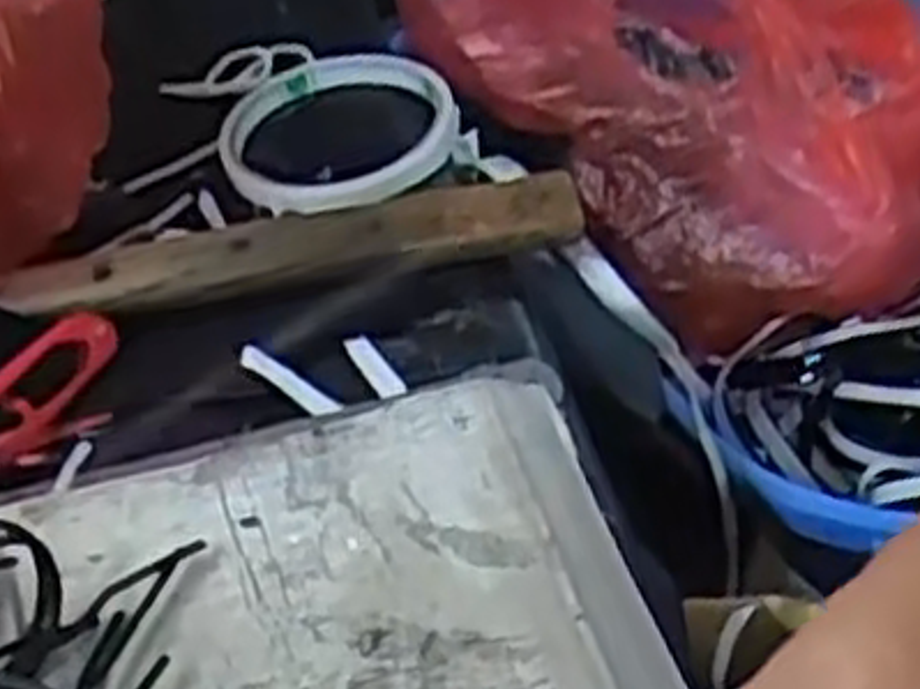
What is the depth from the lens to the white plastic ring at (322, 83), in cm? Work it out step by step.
Edge pixels: (219, 155), (459, 110)
Actual size across the line of sight ≈ 9.0 cm
Apparent size = √((459 − 219)² + (155 − 110)²) = 244 px
Focal length ≈ 1520 px
Distance from the camera = focal length × actual size / apparent size = 1520 × 9.0 / 244 = 56.1 cm
